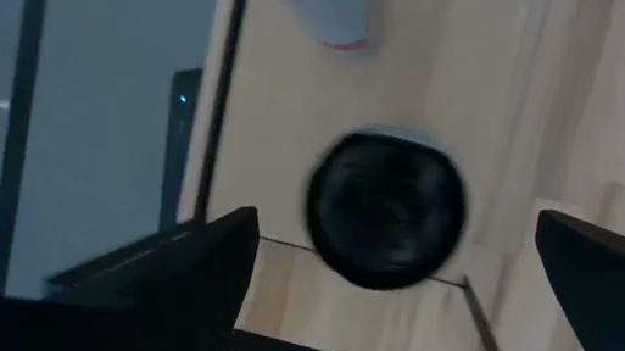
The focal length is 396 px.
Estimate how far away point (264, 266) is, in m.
0.341
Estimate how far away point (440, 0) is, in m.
0.274
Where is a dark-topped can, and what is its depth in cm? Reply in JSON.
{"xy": [386, 207], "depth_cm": 12.7}
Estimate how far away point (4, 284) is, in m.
1.278
